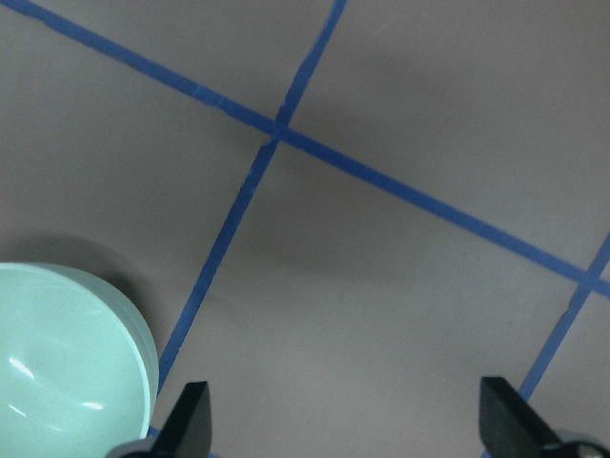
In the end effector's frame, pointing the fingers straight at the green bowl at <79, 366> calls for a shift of 0.175 m left and 0.056 m down.
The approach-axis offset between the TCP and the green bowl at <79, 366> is 0.145 m.
